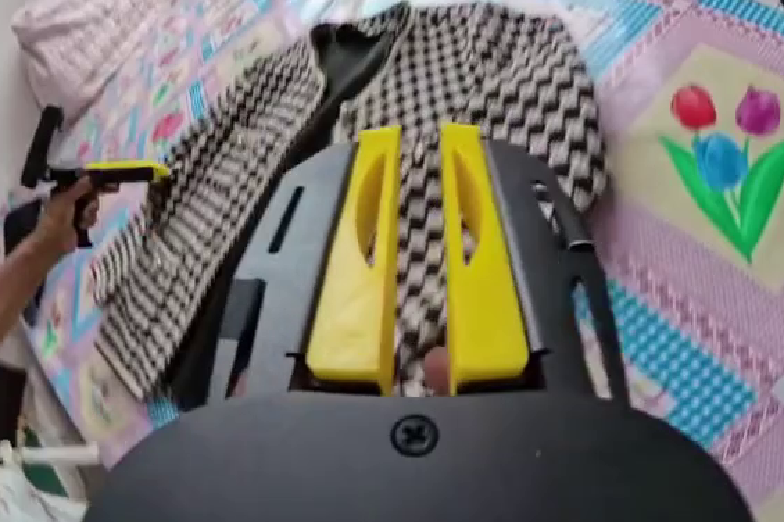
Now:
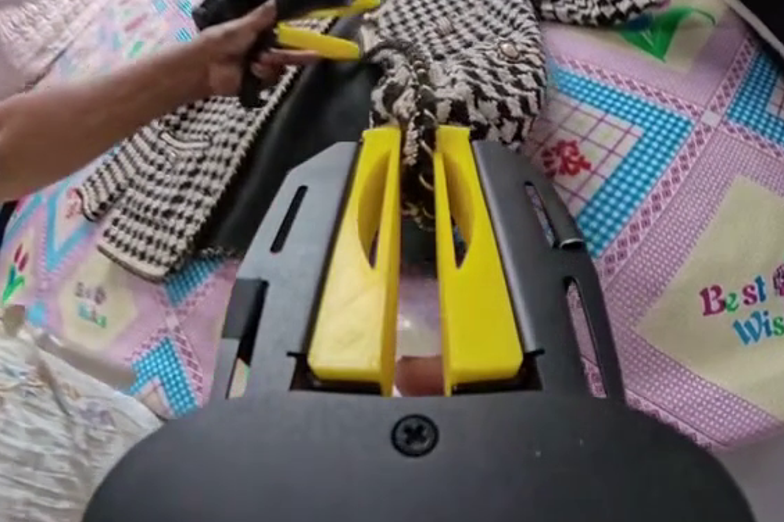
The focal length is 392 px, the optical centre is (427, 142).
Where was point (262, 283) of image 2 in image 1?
on the gripper
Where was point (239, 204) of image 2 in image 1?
[204, 354]
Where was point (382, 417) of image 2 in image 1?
on the gripper
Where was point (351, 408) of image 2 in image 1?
on the gripper
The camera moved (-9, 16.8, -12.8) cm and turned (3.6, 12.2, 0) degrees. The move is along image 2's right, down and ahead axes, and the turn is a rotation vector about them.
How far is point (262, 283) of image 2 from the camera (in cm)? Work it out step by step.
Match in image 1: it moves with the camera, so can't triangulate
Estimated depth ≈ 7.4 cm
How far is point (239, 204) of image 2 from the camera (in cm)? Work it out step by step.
Match in image 1: (204, 354)
Lens distortion: too large to triangulate
Estimated depth ≈ 38.8 cm
